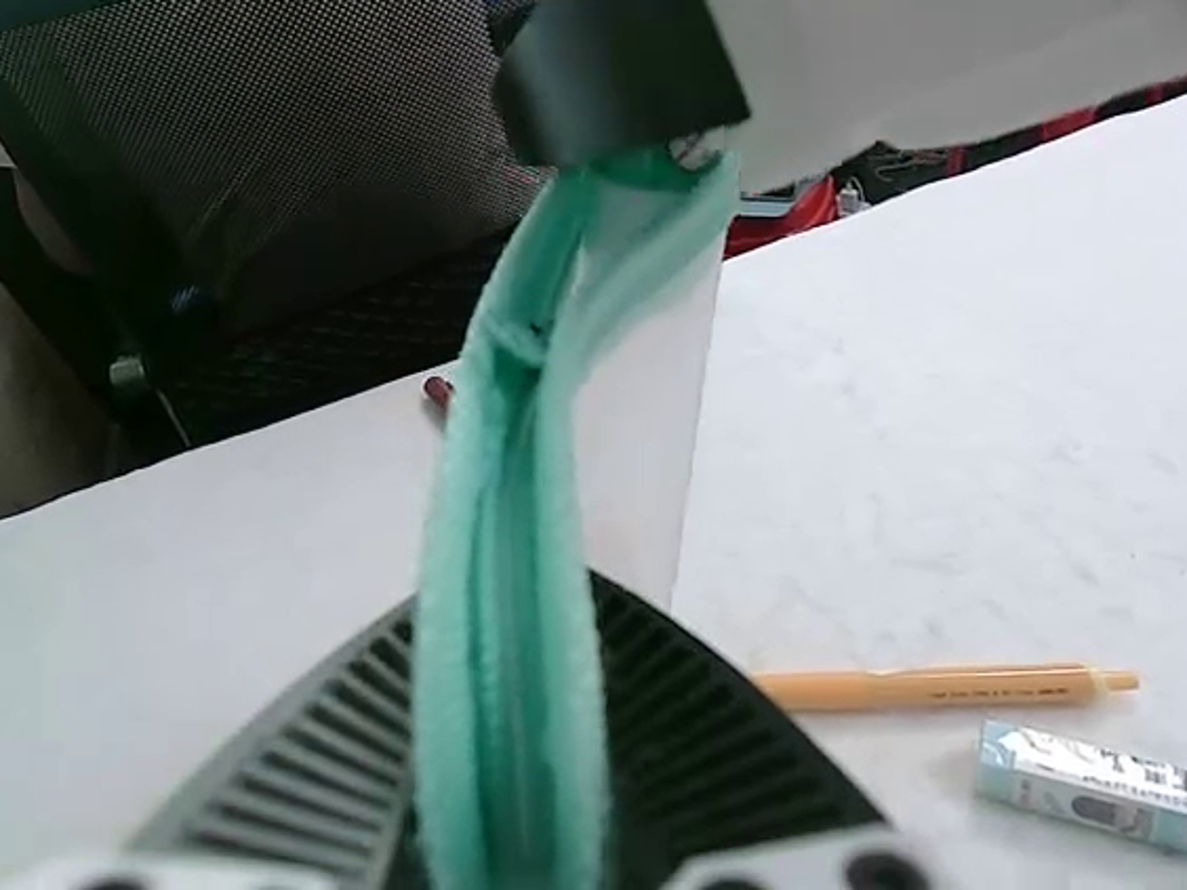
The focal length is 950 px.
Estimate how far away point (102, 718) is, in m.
0.338
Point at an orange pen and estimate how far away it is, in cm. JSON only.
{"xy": [941, 680], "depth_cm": 28.2}
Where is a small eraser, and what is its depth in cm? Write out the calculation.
Position in the image: (1103, 787)
Opposite edges: (1095, 827), (1114, 752)
Span in pixels = √((1114 - 1095)² + (827 - 752)²) = 77 px
Physical span ≈ 1.9 cm
Distance from the camera = focal length × physical span / span in pixels = 950 × 1.9 / 77 = 23.4 cm
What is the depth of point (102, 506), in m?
0.451
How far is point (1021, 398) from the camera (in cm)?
38.5
